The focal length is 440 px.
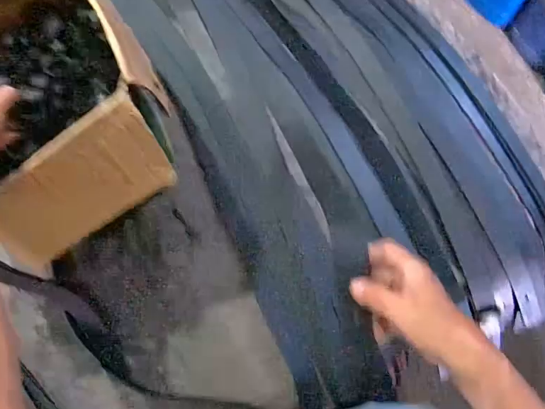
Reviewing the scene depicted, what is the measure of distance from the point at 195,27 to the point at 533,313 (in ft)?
2.368

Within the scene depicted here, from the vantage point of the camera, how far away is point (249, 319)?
0.575 meters

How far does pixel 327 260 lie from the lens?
0.585 meters

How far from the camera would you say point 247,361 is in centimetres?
55.9

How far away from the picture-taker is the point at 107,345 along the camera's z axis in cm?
59.0

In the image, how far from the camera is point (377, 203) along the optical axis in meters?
0.603

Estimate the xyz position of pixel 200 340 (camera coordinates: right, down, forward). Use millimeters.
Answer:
(-99, 188, 576)

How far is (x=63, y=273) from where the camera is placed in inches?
24.51

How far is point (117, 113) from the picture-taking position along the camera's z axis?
0.390 m

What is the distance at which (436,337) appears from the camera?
34.5cm

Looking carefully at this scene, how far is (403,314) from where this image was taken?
35.9 centimetres

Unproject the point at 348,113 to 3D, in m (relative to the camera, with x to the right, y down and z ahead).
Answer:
(0.114, -0.138, 0.640)

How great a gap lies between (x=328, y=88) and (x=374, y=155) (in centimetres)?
12.6

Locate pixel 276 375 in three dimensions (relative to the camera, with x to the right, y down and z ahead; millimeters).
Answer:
(8, 226, 546)
